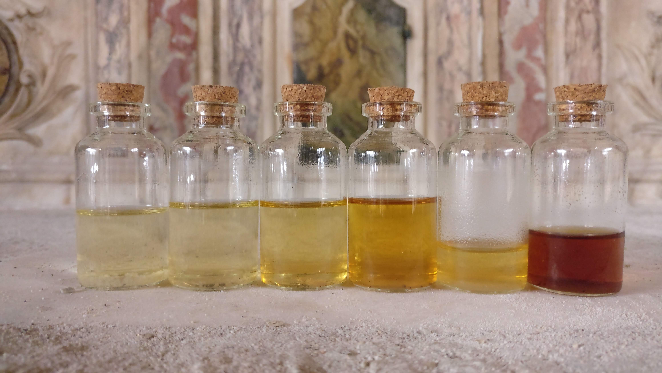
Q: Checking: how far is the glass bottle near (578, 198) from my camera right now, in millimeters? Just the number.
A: 196
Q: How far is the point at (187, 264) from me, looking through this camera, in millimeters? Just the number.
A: 195
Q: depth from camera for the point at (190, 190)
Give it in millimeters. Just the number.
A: 198
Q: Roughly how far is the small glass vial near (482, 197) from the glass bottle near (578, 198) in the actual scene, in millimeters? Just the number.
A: 29
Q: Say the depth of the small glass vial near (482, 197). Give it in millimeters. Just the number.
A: 196
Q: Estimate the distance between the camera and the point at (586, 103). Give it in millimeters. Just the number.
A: 189
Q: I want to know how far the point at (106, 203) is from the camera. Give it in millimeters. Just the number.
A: 201
